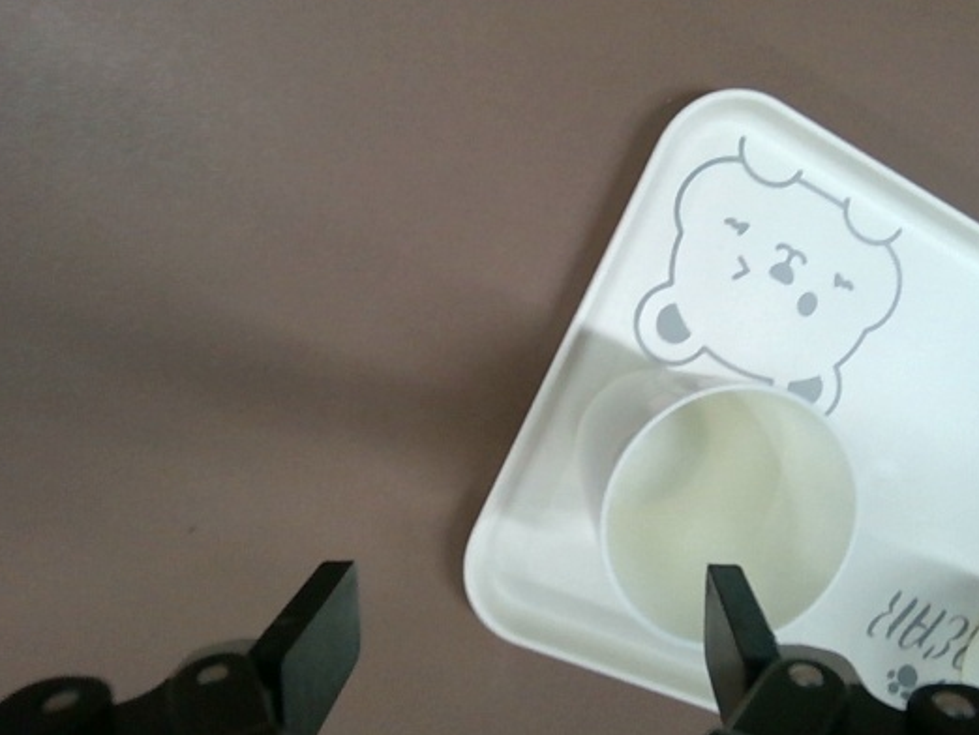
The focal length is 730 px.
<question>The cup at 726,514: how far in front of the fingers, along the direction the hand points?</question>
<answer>9.5 centimetres</answer>
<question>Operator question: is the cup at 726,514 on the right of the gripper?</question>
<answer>yes</answer>
